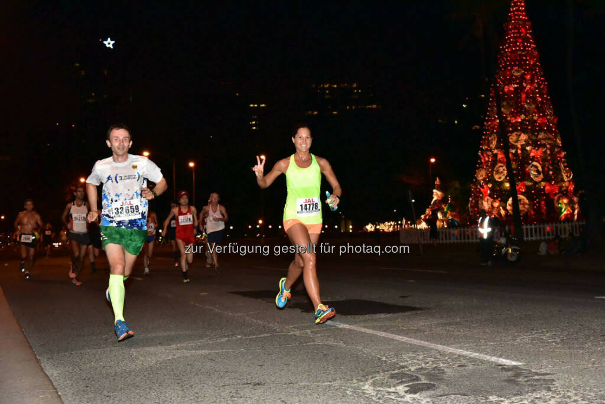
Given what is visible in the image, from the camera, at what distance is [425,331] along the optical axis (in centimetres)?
698

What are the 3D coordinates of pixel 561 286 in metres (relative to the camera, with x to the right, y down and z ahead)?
(4.37, 1.43, 11.56)

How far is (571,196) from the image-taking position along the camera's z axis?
31.0 m

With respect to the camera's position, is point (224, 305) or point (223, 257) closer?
point (224, 305)

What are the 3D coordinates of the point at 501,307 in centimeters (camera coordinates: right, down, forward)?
(252, 134, 869)

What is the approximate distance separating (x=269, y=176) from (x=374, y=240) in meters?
29.8

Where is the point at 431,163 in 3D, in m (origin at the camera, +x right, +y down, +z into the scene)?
(9.35, -2.77, 49.91)

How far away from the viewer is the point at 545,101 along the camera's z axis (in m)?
31.1

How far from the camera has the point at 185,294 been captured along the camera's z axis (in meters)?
11.6

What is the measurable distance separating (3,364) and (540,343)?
4711mm

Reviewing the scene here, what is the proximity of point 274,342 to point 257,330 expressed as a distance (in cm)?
83

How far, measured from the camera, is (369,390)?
462 cm

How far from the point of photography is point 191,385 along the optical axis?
4945 mm

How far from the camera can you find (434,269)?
687 inches

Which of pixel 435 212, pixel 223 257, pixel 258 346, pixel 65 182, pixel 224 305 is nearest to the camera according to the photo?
pixel 258 346

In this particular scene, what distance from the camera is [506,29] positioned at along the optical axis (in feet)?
104

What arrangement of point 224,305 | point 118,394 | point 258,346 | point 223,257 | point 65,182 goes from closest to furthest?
1. point 118,394
2. point 258,346
3. point 224,305
4. point 223,257
5. point 65,182

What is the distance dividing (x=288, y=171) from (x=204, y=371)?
10.4ft

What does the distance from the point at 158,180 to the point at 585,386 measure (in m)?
4.76

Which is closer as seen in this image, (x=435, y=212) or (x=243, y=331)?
(x=243, y=331)

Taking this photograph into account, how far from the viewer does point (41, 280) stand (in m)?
16.4

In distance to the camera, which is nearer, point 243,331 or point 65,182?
point 243,331

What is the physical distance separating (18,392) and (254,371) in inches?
67.6
